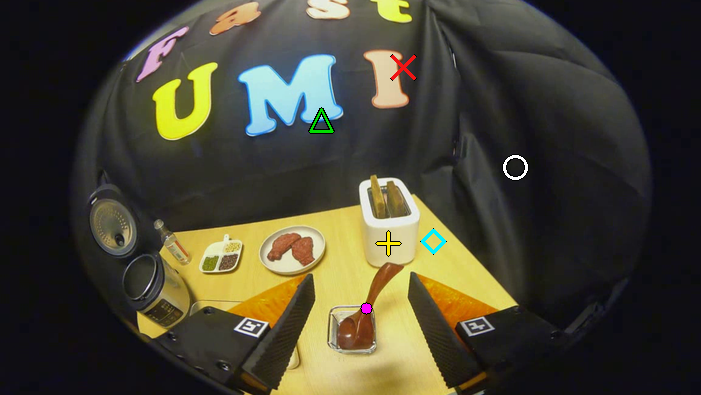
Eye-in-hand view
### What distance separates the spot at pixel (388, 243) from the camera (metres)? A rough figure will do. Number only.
0.40

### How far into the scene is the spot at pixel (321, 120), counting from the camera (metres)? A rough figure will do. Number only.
0.65

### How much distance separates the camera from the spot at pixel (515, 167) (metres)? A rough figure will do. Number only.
0.54

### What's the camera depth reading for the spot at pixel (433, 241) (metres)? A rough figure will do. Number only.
0.51

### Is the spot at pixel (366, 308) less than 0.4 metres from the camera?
Yes.

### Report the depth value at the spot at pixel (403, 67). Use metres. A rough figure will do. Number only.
0.63

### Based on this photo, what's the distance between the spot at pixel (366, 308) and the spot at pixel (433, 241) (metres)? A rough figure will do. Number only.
0.34

